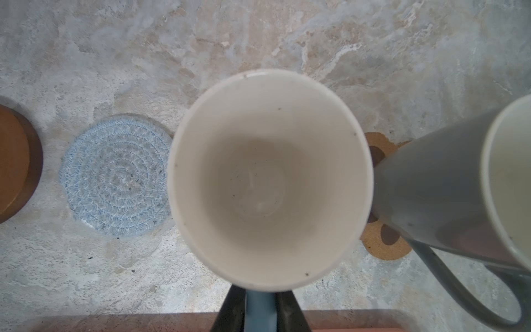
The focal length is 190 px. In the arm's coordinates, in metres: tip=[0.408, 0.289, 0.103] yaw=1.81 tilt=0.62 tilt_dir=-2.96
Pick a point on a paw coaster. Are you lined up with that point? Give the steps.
Paw coaster: pixel (385, 247)
Going straight down, the gripper lands at: (258, 282)
Error right in the picture ≈ 0.129 m
Error up in the picture ≈ 0.001 m
Picture right, in the arm's axes = (cos(yaw), sin(yaw)) = (cos(1.81), sin(1.81)) = (-0.237, 0.972)
Picture up, in the arm's axes = (-sin(yaw), cos(yaw)) = (-0.972, -0.237)
Move = error right × picture right + error up × picture up = 0.129 × (-0.237, 0.972) + 0.001 × (-0.972, -0.237) = (-0.032, 0.125) m
New position = tip + move = (0.408, 0.289) + (-0.032, 0.125) = (0.376, 0.414) m
Length of the move = √((-0.032)² + 0.125²) = 0.129 m
Lined up (within 0.02 m)? 0.129 ≥ 0.02, so no
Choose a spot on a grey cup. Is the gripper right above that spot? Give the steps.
Grey cup: pixel (431, 186)
Going straight down, the gripper lands at: (258, 282)
Error right in the picture ≈ 0.098 m
Error up in the picture ≈ 0.047 m
Picture right, in the arm's axes = (cos(yaw), sin(yaw)) = (cos(1.81), sin(1.81)) = (-0.237, 0.972)
Picture up, in the arm's axes = (-sin(yaw), cos(yaw)) = (-0.972, -0.237)
Move = error right × picture right + error up × picture up = 0.098 × (-0.237, 0.972) + 0.047 × (-0.972, -0.237) = (-0.069, 0.084) m
New position = tip + move = (0.408, 0.289) + (-0.069, 0.084) = (0.339, 0.373) m
Length of the move = √((-0.069)² + 0.084²) = 0.109 m
Lined up (within 0.02 m)? 0.109 ≥ 0.02, so no
